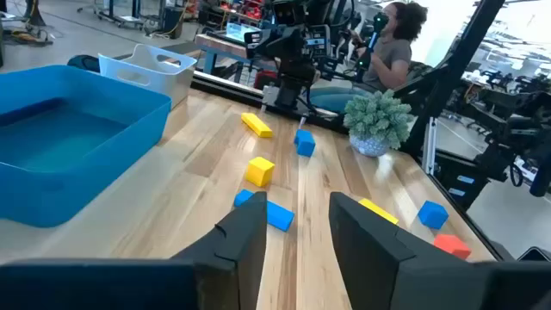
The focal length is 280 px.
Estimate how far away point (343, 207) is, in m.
0.09
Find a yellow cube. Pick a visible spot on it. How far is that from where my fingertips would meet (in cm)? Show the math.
Where the fingertips would meet: pixel (303, 206), depth ≈ 11.0 cm
Yellow cube: pixel (261, 167), depth ≈ 40.9 cm
Forward = object depth − fingertip depth = 40.9 − 11.0 = 29.9 cm
Right of the fingertips ≈ -3.4 cm
Down from the fingertips ≈ -0.5 cm
Distance = √(forward² + right² + down²) = √(29.9² + (-3.4)² + (-0.5)²) = 30.1 cm
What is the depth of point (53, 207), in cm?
24.2
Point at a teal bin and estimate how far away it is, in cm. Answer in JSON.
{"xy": [83, 120], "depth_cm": 42.7}
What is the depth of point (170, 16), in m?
4.58
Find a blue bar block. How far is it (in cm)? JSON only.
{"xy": [280, 215], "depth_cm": 34.6}
